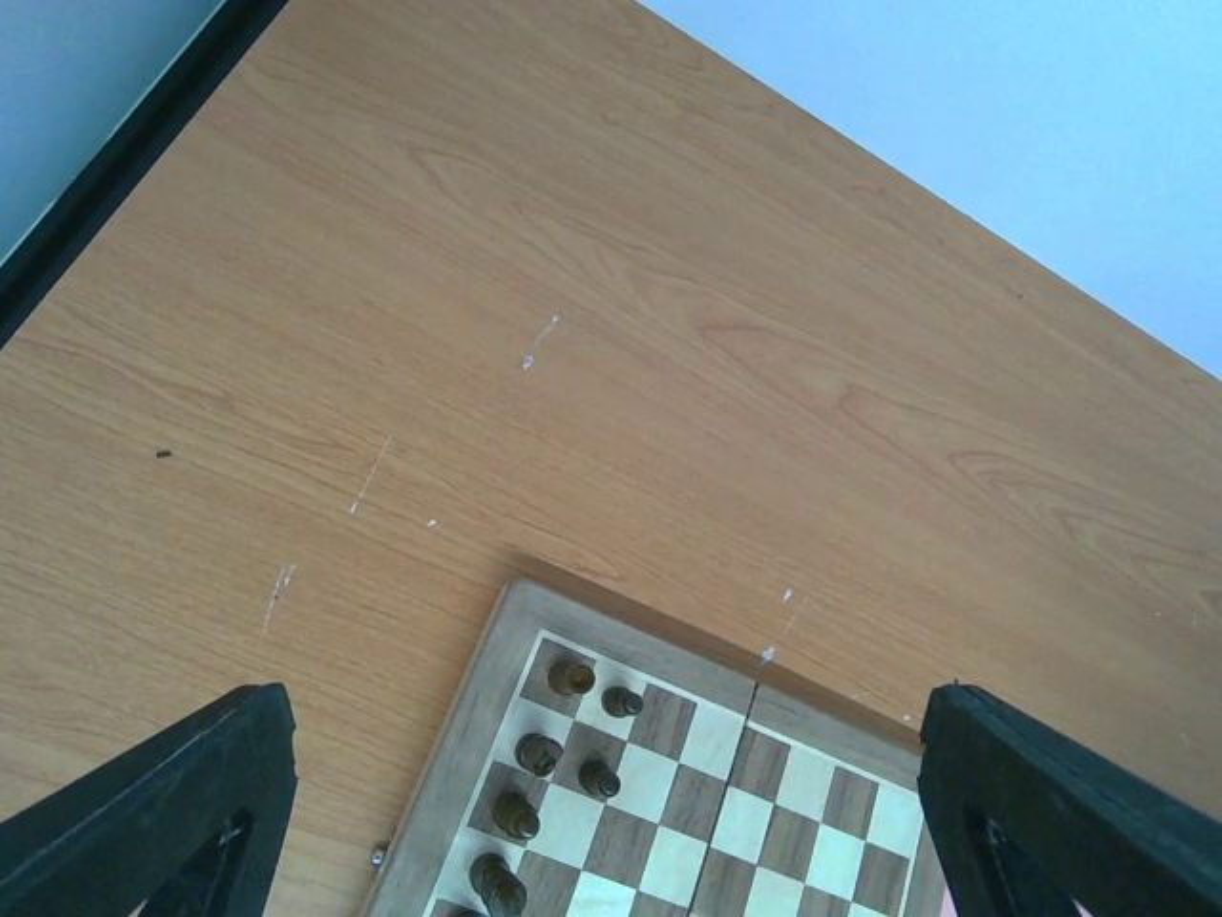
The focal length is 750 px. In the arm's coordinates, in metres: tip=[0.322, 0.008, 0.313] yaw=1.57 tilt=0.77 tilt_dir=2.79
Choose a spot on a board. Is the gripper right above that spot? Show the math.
Board: pixel (739, 816)
Spot straight below the gripper: (415, 690)
Gap right in the picture ~ 0.164 m
Gap up in the picture ~ -0.061 m
Picture right, in the arm's axes = (cos(yaw), sin(yaw)) = (cos(1.57), sin(1.57)) = (0.001, 1.000)
Picture up, in the arm's axes = (-sin(yaw), cos(yaw)) = (-1.000, 0.001)
Move = gap right * picture right + gap up * picture up = 0.164 * (0.001, 1.000) + (-0.061) * (-1.000, 0.001) = (0.061, 0.164) m
New position = tip + move = (0.322, 0.008) + (0.061, 0.164) = (0.383, 0.172) m
Length of the move = sqrt(0.061**2 + 0.164**2) = 0.175 m
Lined up (within 0.02 m)? 0.175 >= 0.02, so no
